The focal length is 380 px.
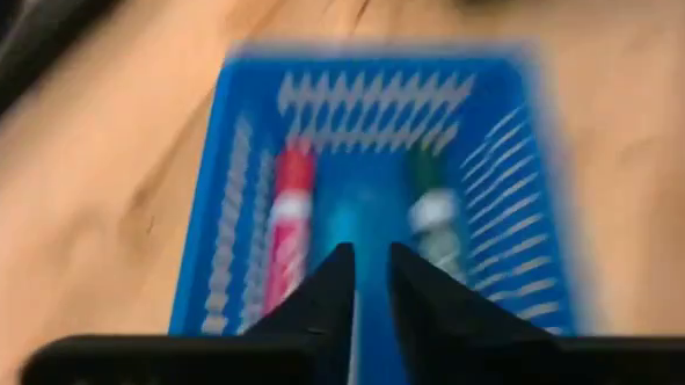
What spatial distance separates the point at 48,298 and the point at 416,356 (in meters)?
0.17

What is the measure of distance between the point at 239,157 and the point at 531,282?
0.11 m

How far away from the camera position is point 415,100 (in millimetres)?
155

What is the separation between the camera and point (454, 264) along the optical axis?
151 mm

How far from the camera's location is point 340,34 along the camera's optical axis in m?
0.22

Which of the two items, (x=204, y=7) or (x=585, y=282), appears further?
(x=204, y=7)

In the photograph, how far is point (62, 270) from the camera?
0.17m

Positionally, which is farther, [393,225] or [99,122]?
[99,122]

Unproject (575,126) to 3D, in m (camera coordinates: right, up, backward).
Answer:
(0.116, 0.033, -0.187)

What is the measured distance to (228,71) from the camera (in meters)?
0.14

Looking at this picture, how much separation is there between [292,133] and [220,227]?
0.204 feet

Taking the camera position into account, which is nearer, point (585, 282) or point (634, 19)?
point (585, 282)

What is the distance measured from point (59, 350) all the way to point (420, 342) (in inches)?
2.45

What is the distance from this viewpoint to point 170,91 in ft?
0.68

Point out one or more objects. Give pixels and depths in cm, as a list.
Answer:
- red marker [292,216]: 15.8 cm
- green marker [431,210]: 15.7 cm

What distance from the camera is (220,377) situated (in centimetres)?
3.6

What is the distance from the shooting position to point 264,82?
146 mm

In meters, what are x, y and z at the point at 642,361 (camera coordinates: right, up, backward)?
(0.029, -0.016, -0.036)
